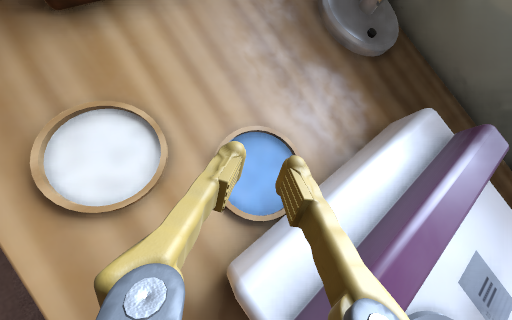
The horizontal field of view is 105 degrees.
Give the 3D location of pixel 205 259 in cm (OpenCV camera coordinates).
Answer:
(-5.5, 10.8, 21.3)

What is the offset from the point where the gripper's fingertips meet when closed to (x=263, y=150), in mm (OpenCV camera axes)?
(6, -18, 124)

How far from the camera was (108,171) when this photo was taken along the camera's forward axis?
0.207 metres

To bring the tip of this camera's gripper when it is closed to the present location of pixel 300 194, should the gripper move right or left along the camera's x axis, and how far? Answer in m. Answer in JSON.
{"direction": "right", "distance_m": 0.020}

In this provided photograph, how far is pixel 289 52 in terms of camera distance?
1.027 ft

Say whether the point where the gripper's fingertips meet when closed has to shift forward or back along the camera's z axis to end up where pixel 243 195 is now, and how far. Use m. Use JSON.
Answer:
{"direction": "forward", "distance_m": 0.103}

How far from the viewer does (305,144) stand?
281mm

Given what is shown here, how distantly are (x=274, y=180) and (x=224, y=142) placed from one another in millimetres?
80

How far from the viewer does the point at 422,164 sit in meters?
0.235

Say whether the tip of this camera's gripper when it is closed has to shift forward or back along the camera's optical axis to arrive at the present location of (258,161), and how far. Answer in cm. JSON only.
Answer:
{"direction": "forward", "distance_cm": 11.8}

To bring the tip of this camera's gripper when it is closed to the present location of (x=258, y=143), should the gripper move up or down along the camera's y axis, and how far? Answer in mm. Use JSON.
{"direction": "up", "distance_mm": 27}

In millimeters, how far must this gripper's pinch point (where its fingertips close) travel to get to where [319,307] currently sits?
112

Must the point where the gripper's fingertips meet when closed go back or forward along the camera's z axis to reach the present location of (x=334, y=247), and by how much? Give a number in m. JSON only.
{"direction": "back", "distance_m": 0.055}

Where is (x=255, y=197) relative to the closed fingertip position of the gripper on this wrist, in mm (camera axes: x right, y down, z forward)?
(-4, 41, 106)

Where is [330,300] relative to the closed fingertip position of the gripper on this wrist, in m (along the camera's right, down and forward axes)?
(0.025, 0.049, -0.060)

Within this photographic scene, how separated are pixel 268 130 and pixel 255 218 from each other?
0.113m

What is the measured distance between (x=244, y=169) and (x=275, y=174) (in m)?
0.041

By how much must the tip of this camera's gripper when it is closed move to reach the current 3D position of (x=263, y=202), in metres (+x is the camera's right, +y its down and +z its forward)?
(0.006, 0.047, 0.107)

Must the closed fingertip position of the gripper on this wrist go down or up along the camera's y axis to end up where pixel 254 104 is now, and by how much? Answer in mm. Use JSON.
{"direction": "up", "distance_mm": 83}

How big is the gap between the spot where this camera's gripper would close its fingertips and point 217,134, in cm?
13.1
